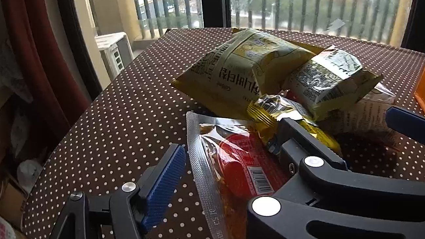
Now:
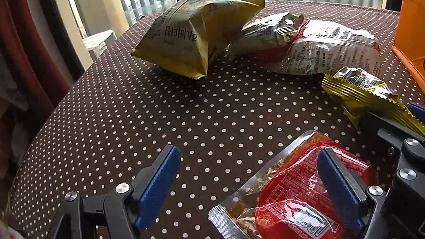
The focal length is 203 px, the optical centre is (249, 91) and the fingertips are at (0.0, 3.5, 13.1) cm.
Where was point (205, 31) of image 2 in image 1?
[264, 81]
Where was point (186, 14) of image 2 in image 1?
[248, 59]
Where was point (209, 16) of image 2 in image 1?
[271, 64]
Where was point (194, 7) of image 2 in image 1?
[256, 52]
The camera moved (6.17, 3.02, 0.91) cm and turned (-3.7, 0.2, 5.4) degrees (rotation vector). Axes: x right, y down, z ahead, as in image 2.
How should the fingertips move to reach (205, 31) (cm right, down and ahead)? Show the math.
Match in image 1: (264, 81)
Lens distortion: small
Corrected for the turn = (264, 81) rotated by (3.7, -0.2, -5.4) degrees = (262, 66)
Parallax in x = 262 − 205 = 57 px
Pixels from centre = 262 − 249 = 13 px
Depth = (focal length × move right − pixels from centre × move ahead) / parallax = (203 × 6.17 − 13 × 0.91) / 57 = (1252.51 − 11.83) / 57 = 1240.68 / 57 = 21.8 cm
Right of the camera ≈ -4.9 cm
Down from the camera ≈ -6.8 cm
From the fingertips = (right, down, depth) − fingertips = (-4.9, -6.8, 21.8) − (0.0, 3.5, 13.1) = (-4.9, -10.3, 8.7) cm
If I closed now, would that point be between the fingertips? no
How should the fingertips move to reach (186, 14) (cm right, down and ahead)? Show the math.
Match in image 1: (248, 59)
Lens distortion: too large to triangulate
Depth ≈ 21.3 cm
Right of the camera ≈ -7.2 cm
Down from the camera ≈ -8.8 cm
From the fingertips = (right, down, depth) − fingertips = (-7.2, -8.8, 21.3) − (0.0, 3.5, 13.1) = (-7.2, -12.3, 8.2) cm
If I closed now, would that point be between the fingertips? no
